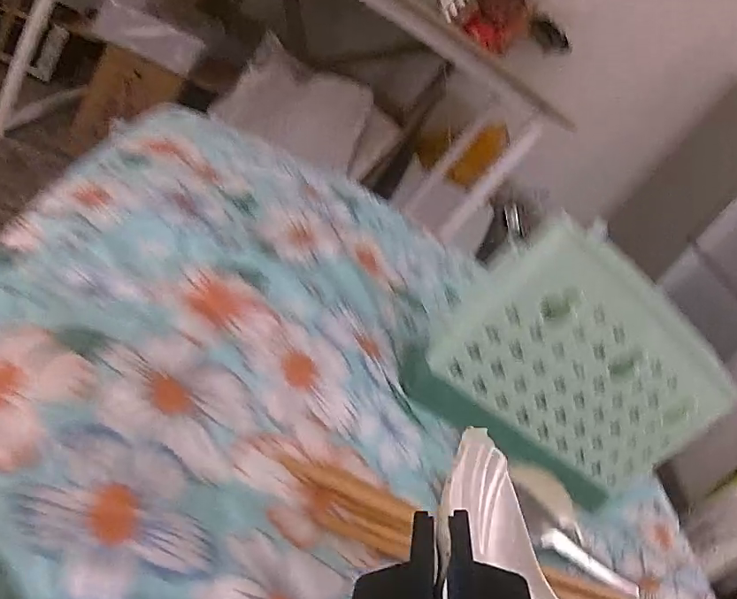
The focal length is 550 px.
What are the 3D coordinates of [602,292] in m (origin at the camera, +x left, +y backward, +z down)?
(-0.124, -0.272, -0.007)

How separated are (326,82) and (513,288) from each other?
136.8 cm

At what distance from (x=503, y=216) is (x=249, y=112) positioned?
44.79 inches

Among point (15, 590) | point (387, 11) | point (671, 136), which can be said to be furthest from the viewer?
point (671, 136)

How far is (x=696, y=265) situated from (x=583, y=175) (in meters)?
0.698

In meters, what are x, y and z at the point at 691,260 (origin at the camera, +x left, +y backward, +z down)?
(-1.213, -1.815, -0.192)

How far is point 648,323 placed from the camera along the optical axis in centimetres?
27.5

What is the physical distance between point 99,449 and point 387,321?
21.5 centimetres

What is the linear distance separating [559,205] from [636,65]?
76.4cm

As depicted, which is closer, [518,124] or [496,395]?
[496,395]

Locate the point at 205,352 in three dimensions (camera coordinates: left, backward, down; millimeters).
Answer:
(67, -218, 20)

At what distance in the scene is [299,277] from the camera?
0.312 m

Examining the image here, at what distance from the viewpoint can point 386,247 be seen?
0.427 m

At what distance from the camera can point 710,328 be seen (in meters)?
1.954

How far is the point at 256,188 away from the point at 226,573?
0.279 metres

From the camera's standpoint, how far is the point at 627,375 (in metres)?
0.295

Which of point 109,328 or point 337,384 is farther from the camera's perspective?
point 337,384

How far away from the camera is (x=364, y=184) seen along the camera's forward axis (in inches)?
67.79

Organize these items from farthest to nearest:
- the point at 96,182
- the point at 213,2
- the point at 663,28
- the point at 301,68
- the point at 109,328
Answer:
1. the point at 663,28
2. the point at 213,2
3. the point at 301,68
4. the point at 96,182
5. the point at 109,328

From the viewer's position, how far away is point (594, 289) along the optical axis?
0.895 ft

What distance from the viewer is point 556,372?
30.3 centimetres

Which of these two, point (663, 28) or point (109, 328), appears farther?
point (663, 28)

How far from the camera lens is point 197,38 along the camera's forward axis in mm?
1147
